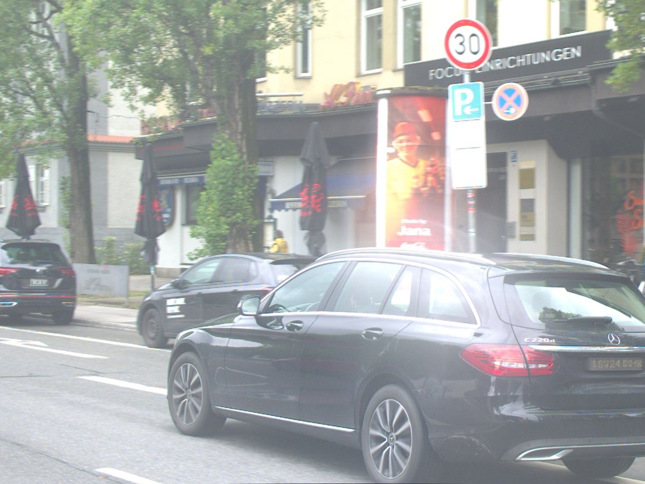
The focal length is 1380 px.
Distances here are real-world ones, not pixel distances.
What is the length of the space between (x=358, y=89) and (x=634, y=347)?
91.8 feet

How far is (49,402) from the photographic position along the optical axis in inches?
504

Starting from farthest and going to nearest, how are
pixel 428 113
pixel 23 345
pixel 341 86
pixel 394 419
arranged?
pixel 341 86 → pixel 428 113 → pixel 23 345 → pixel 394 419

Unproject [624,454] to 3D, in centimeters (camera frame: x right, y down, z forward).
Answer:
(164, 115, 750)

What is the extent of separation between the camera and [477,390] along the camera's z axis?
7567 mm

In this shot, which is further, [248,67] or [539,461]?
[248,67]

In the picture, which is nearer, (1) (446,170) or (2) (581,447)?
(2) (581,447)

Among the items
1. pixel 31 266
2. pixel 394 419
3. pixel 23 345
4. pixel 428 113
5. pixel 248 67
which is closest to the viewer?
pixel 394 419

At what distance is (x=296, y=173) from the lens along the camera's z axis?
37.4 m

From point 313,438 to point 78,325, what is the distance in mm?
17629

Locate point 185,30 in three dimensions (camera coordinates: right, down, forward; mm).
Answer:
(-2743, -4206, 27675)

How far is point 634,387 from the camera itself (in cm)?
703

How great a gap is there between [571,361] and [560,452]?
478 mm

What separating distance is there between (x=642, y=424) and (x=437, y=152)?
56.2 ft

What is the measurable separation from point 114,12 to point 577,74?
928 centimetres

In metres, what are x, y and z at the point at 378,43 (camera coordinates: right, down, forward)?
(1.49, -5.23, 36.60)

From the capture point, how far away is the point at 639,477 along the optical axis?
8.33 m

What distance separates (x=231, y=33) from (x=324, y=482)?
18.6 metres

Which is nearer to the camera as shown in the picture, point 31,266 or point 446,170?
point 446,170

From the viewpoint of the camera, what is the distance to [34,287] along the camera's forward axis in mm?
25856

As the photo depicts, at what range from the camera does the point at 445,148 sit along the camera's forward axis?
950 inches

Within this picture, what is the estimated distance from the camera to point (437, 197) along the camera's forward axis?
2409cm

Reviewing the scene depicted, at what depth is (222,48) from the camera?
28.3 metres
